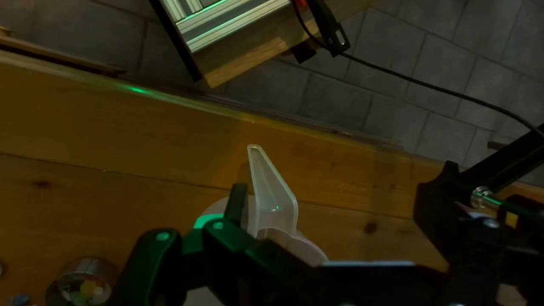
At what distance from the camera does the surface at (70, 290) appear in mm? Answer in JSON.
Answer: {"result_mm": 326}
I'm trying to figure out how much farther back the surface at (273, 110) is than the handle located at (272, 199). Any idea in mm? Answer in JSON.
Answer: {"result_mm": 1003}
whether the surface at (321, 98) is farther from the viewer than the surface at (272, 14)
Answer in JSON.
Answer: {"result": true}
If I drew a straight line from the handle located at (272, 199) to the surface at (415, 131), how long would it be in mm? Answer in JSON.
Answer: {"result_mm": 1406}
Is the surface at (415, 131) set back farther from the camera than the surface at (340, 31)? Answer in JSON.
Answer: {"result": true}
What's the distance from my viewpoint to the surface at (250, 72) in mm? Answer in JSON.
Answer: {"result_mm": 1194}
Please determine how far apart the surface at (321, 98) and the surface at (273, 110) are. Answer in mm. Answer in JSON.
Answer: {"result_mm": 218}
